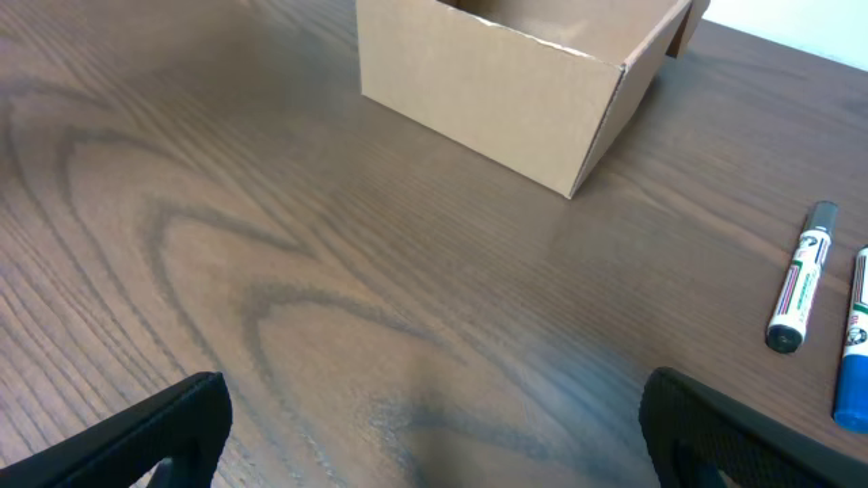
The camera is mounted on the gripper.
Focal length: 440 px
quick one: wrist camera frame, up or down for the fingers to point at the box at column 520, row 75 -> up
Determine the axial distance between the fingertips and the white marker at column 788, row 326. (Unit: cm) Roughly is fine. -> 12 cm
What's the left-right separation from the fingertips to the box at column 520, row 75? (Unit: cm) Roughly is fine. -> right by 5 cm
need to line the fingers up with the white marker at column 788, row 326, which way, left or right? -> right
The box at column 520, row 75: how far in front of the fingers, along the direction the hand points? (Unit: cm) Roughly is fine. -> 21 cm
